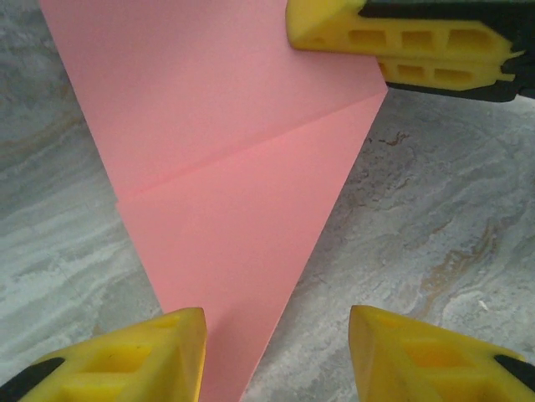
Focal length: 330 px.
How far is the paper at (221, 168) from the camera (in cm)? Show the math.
True span ≈ 9.3 cm
Opposite edges: (118, 208), (379, 107)
Apparent span = √((379 − 118)² + (208 − 107)²) = 280 px
Depth = focal length × true span / apparent span = 330 × 9.3 / 280 = 11.0 cm
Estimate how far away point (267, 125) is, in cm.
10.8
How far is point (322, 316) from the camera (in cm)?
14.2
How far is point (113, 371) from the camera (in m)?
0.07
